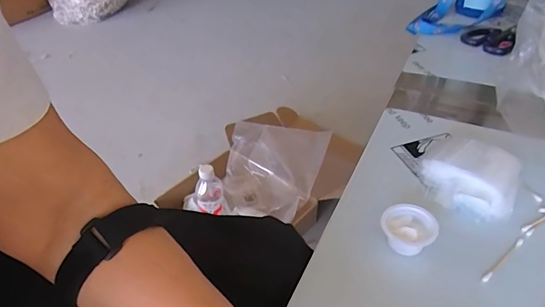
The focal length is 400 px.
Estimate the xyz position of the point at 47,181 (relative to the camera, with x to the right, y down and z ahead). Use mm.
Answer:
(-137, 17, 246)

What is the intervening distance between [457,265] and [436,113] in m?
0.265

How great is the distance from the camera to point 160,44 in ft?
6.661

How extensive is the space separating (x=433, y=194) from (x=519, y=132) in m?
0.185

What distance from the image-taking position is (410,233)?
401 millimetres

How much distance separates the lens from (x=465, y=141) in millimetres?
499

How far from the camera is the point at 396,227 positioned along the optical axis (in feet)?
1.355

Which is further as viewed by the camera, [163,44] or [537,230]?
[163,44]

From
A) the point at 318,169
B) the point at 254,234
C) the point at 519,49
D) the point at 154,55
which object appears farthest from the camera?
the point at 154,55

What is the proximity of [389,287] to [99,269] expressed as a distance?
0.885ft

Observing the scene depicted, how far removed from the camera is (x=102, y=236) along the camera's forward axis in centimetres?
26.7

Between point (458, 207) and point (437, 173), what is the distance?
48 millimetres

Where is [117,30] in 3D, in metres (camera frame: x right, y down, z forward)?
(-0.783, -0.620, 2.047)

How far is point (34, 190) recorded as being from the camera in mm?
245

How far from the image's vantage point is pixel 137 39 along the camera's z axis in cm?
203.9

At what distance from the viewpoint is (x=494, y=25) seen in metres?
0.805

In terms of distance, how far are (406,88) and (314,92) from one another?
1115 millimetres

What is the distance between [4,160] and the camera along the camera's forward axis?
0.226 meters

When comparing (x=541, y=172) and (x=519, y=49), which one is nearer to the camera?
(x=541, y=172)

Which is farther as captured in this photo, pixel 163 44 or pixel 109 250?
pixel 163 44

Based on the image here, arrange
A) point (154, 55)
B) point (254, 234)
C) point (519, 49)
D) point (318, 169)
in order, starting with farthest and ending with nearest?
point (154, 55) > point (318, 169) > point (519, 49) > point (254, 234)

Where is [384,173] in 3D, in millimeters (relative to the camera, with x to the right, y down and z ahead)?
(143, 26, 514)

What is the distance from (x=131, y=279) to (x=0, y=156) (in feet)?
0.355
